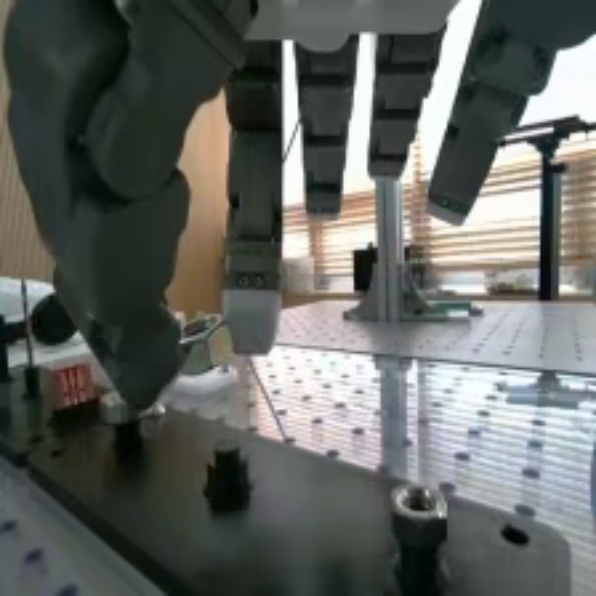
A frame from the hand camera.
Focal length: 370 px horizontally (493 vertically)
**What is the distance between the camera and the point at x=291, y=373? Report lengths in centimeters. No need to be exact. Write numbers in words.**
twenty-nine centimetres

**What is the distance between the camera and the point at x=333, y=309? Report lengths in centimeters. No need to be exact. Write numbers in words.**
sixty-six centimetres

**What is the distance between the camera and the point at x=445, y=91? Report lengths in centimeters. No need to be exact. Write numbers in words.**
two hundred forty-four centimetres

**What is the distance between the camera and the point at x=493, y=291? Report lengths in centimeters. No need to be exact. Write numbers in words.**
two hundred twenty-six centimetres

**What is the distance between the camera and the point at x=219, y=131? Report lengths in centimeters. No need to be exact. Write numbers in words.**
three hundred fifty-one centimetres

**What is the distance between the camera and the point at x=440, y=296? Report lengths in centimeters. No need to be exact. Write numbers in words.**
two hundred forty-four centimetres

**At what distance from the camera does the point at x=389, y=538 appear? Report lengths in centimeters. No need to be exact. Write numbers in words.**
ten centimetres

